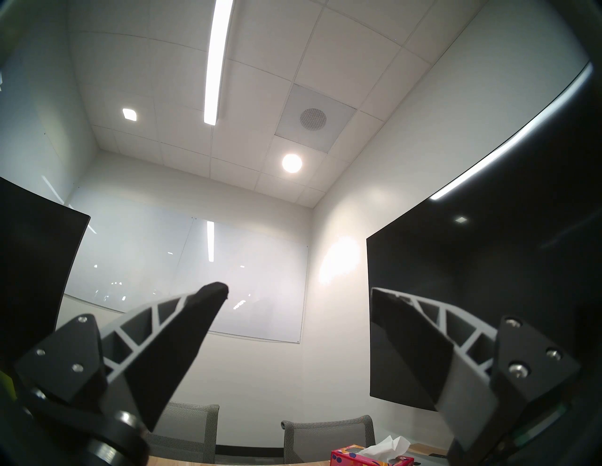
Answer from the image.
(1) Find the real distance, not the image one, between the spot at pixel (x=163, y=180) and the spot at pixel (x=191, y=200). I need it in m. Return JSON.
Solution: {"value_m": 0.46}
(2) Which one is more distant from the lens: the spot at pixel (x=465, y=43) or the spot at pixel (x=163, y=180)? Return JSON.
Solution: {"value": "spot at pixel (x=163, y=180)"}
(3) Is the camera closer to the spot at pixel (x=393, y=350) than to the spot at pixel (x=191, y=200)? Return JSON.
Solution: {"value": true}
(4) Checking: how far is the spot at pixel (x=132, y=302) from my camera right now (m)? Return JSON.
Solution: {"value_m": 2.09}
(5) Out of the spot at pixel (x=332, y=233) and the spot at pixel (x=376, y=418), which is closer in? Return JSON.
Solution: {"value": "spot at pixel (x=376, y=418)"}
